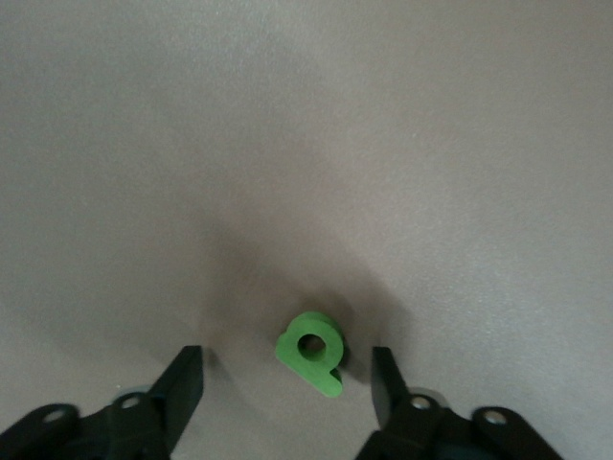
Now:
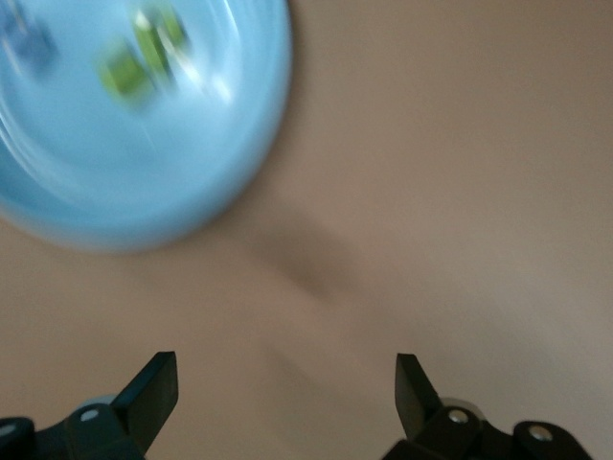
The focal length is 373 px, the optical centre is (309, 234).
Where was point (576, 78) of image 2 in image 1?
out of view
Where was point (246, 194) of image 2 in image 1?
out of view
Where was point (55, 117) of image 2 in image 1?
out of view
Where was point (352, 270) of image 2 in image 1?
out of view
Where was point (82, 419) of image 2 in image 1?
on the gripper
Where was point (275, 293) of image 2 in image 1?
out of view
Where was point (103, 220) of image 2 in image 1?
out of view
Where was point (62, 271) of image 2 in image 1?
out of view
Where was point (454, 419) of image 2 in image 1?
on the gripper
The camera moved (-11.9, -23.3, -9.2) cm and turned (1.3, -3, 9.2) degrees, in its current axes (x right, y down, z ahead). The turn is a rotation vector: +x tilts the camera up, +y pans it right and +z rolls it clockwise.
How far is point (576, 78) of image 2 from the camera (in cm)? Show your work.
Same point in image 1: out of view, so can't triangulate
Depth ~ 19.3 cm
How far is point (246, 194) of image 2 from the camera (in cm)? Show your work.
Same point in image 1: out of view, so can't triangulate
Depth ~ 21.2 cm
